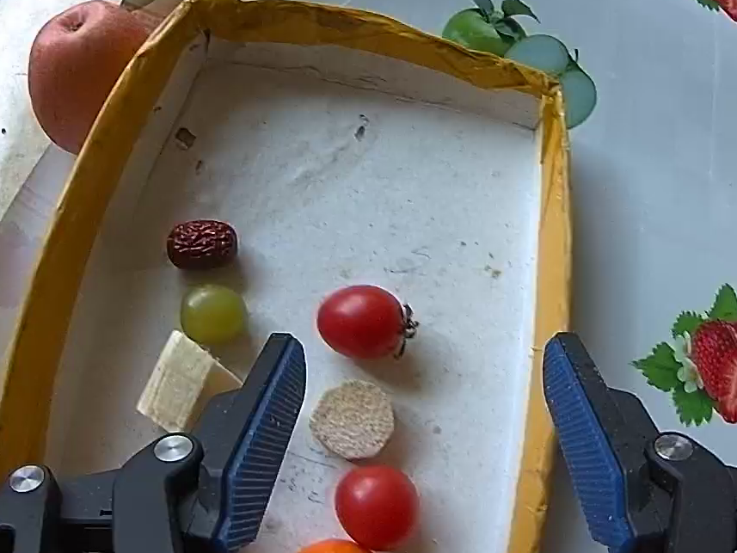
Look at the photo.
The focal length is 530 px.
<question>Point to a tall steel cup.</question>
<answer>Not in the image</answer>
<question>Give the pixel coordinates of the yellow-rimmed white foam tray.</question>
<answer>(540, 246)</answer>
